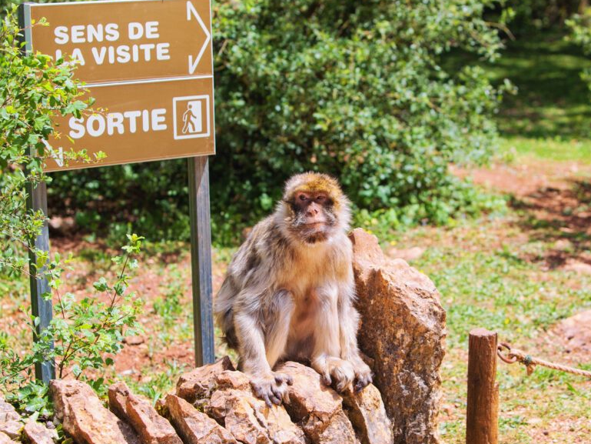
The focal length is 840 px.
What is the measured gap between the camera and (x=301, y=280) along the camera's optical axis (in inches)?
186

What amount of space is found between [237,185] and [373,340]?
5.14 meters

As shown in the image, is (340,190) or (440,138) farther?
(440,138)

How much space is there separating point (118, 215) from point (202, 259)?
4645mm

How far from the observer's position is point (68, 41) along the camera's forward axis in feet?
14.6

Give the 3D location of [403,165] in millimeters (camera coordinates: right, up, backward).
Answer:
(1209, 626, -9350)

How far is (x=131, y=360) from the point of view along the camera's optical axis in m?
6.48

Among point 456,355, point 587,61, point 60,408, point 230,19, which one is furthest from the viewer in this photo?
point 587,61

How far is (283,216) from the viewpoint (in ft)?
15.3

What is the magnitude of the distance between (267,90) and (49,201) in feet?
8.97

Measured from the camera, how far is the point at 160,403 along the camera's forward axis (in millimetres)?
4244

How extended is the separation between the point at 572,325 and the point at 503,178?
4.64 meters

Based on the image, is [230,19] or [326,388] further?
[230,19]

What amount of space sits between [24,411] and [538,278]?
5.40 metres

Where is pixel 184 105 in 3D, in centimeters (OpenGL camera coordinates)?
(-64, 67, -488)

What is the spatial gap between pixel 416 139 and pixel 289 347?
194 inches

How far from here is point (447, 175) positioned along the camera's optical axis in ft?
32.5

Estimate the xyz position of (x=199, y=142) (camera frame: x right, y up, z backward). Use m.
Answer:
(-0.56, 0.46, -4.95)

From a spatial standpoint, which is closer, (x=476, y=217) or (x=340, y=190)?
(x=340, y=190)

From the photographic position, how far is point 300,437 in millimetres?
4206

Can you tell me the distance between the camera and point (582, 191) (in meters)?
10.9

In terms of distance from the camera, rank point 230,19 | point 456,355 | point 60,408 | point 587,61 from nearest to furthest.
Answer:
1. point 60,408
2. point 456,355
3. point 230,19
4. point 587,61

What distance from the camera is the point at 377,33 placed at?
31.0 feet
